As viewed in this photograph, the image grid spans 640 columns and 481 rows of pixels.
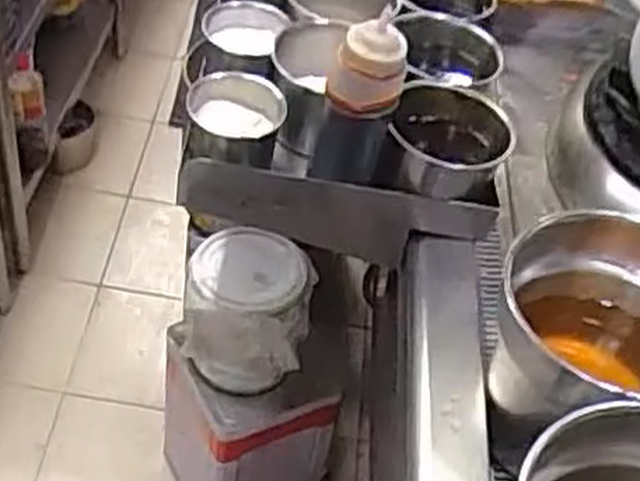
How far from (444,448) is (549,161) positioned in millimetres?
607

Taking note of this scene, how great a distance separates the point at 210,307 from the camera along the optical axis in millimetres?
1378

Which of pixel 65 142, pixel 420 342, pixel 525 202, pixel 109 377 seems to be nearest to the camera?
pixel 420 342

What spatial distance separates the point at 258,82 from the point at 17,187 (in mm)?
1009

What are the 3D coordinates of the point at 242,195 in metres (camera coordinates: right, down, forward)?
(-0.095, -0.053, 1.129)

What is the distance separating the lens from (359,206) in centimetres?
112.9

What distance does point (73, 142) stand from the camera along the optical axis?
2288 mm

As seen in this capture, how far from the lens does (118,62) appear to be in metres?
2.818

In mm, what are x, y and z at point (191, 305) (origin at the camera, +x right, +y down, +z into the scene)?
(-200, 100, 1413)

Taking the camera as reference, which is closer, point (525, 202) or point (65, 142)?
point (525, 202)

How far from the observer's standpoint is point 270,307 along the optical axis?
1.357 meters

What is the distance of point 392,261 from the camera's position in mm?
1178

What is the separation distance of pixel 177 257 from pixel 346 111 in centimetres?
109.8

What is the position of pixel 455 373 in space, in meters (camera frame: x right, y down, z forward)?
(0.141, 0.141, 0.984)

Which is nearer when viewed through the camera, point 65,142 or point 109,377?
point 109,377

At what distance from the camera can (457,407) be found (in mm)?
959

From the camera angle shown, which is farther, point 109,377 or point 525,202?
point 109,377

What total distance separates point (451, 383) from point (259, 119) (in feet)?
1.271

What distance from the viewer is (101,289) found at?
2076mm

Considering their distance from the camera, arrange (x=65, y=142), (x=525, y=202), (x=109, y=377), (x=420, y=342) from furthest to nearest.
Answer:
1. (x=65, y=142)
2. (x=109, y=377)
3. (x=525, y=202)
4. (x=420, y=342)

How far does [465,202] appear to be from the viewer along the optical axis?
1.103 meters

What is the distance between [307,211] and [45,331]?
1.073 m

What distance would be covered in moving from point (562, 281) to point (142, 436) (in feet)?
3.518
